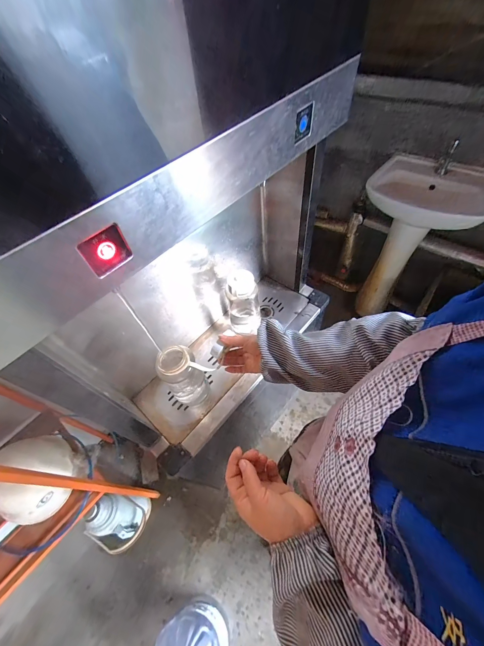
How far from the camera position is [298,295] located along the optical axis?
32.59 inches

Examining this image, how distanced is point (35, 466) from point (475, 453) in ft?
3.32

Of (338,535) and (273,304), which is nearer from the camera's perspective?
(338,535)

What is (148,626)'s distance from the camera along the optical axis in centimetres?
99.8

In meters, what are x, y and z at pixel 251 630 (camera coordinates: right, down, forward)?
(0.033, 1.110, 0.956)

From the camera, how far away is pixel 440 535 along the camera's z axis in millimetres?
159

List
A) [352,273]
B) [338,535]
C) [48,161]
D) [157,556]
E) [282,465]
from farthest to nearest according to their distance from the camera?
[352,273]
[157,556]
[48,161]
[282,465]
[338,535]

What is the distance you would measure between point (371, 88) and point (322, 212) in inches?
21.94

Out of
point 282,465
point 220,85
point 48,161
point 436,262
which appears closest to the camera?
point 282,465

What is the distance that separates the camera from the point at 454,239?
1.13m

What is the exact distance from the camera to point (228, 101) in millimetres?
794

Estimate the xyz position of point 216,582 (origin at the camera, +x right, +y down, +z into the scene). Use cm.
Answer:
(-9.8, 100.5, 102.7)

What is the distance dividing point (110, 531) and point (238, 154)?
4.094 ft

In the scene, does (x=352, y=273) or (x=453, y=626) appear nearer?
(x=453, y=626)

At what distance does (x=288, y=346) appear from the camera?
446mm

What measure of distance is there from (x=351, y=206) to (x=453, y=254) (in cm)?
49.0

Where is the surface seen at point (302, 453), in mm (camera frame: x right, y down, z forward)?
(100, 214, 437)

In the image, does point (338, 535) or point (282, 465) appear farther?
point (282, 465)

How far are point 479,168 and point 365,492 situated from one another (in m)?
1.25

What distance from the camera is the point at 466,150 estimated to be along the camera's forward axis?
35.72 inches

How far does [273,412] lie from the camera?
130.5cm

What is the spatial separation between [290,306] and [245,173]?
50.9 centimetres

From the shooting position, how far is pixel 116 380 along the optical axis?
699mm
